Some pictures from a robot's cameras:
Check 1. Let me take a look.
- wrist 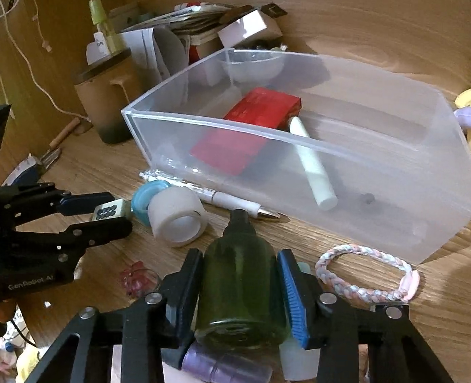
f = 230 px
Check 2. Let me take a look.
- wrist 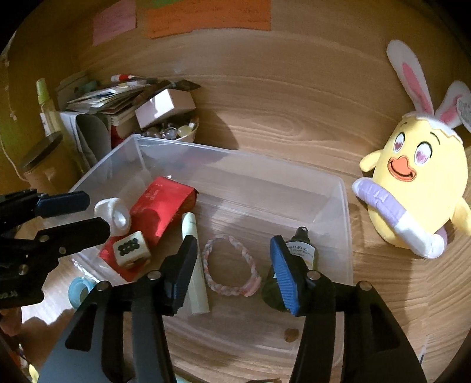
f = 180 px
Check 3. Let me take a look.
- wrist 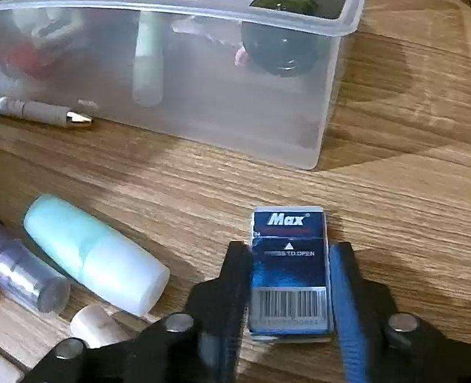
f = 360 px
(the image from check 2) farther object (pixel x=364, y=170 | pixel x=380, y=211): pixel x=364, y=170
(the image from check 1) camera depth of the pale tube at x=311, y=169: 4.5 inches
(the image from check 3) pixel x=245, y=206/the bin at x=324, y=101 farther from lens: pixel x=245, y=206
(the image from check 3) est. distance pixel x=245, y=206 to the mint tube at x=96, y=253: 2.4 inches
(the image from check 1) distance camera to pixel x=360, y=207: 4.5 inches
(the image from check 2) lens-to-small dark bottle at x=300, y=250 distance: 5.4 inches
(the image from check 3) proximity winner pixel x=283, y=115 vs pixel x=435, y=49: pixel x=283, y=115
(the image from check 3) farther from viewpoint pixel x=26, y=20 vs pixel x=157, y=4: pixel x=26, y=20
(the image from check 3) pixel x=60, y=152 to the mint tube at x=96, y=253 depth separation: 2.0 inches
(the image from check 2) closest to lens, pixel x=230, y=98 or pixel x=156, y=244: pixel x=156, y=244
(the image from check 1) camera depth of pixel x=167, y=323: 2.6 inches
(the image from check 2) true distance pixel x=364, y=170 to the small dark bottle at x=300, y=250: 8.2 inches
